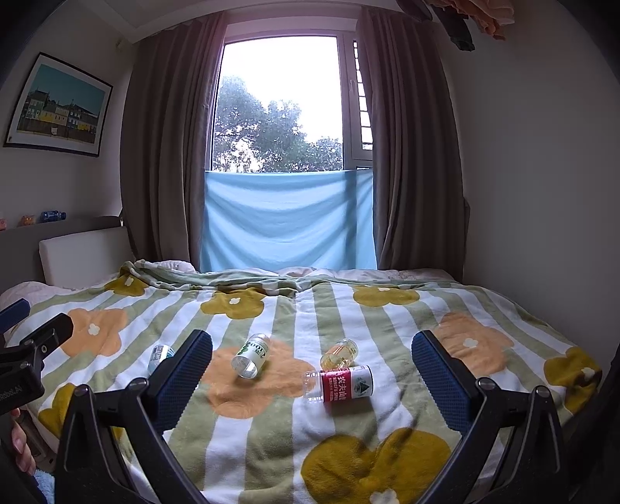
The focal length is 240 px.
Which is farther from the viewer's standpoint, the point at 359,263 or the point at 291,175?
the point at 359,263

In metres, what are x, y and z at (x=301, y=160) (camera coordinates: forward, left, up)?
(1.384, 0.061, 0.643)

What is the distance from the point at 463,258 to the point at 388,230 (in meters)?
0.508

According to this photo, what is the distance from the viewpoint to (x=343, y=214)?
1.424 meters

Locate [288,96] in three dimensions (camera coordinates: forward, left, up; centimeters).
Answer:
(128.1, 15.3, 109.7)

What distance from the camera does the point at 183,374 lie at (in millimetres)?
80

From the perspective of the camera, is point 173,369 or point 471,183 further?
point 471,183

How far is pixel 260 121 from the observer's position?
1.305 meters

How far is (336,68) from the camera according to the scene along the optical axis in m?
1.247

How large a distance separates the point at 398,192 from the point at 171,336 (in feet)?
4.049

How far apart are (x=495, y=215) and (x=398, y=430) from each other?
113.7 centimetres

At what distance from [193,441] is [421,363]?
38.4 centimetres

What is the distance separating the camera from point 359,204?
1421 mm

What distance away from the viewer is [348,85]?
1.260 m

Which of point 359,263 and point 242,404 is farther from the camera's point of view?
point 359,263

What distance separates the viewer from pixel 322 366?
0.479 m

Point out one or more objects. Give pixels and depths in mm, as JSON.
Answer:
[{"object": "red-label cup", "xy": [340, 384], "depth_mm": 367}, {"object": "yellow cup", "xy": [338, 354], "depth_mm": 467}, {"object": "flowered blanket", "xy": [387, 321], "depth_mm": 661}]

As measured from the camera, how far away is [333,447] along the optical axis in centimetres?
28.3
